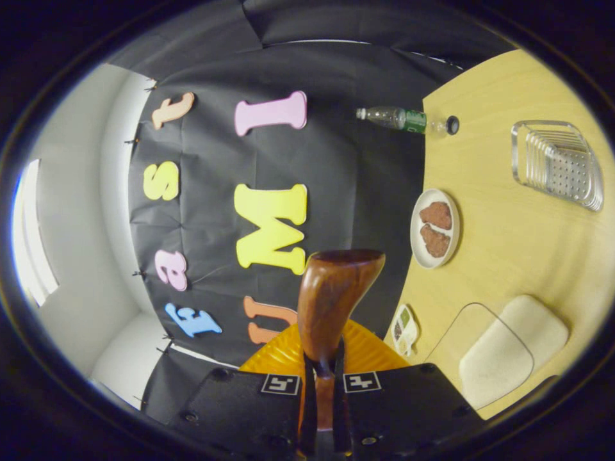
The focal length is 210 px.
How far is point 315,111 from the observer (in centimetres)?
60.5

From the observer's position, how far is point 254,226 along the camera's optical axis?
2.591 ft

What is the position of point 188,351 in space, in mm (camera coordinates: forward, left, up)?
(931, 778, -861)

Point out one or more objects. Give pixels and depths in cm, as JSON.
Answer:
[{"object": "wooden spoon", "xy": [332, 301], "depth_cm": 7.9}]

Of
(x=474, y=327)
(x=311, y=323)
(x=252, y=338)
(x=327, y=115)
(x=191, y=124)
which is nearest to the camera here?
(x=311, y=323)

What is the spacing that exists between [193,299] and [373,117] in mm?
1114

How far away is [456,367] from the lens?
25.0 centimetres

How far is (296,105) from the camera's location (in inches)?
23.64

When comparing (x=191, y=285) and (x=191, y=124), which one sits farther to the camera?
(x=191, y=285)

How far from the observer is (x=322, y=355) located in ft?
0.29

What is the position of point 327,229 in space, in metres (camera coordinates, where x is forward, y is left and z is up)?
(0.718, -0.071, 0.004)

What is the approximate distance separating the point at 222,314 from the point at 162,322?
0.56 m

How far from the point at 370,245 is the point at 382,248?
0.04 m

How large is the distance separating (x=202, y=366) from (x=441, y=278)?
4.712 ft

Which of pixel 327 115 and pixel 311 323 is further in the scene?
pixel 327 115

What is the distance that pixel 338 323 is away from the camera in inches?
3.31

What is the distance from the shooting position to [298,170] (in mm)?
683

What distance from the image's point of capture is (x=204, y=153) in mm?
740
